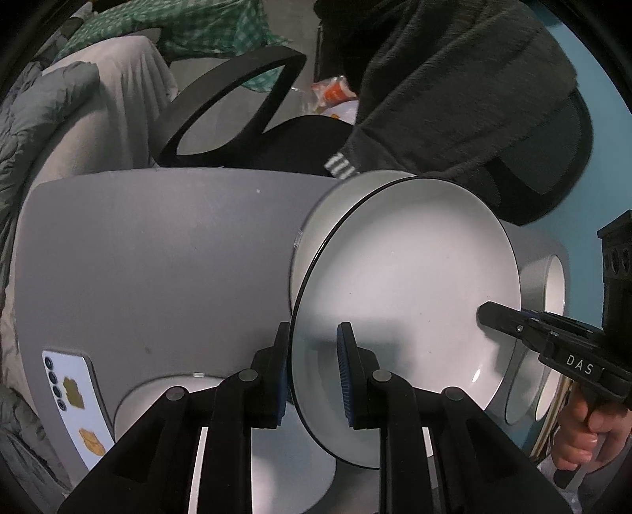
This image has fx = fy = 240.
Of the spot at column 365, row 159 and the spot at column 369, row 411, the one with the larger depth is the spot at column 365, row 159.
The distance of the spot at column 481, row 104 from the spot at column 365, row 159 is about 241 millimetres.
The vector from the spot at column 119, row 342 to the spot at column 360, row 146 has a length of 460 millimetres.
